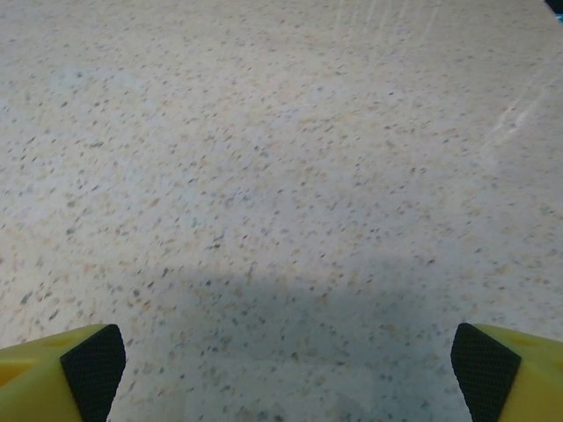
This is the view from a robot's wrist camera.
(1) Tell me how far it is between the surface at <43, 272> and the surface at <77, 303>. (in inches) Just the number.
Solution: 1.0
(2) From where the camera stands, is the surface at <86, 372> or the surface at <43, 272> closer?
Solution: surface at <86, 372>
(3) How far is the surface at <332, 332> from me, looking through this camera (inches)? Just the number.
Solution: 6.2
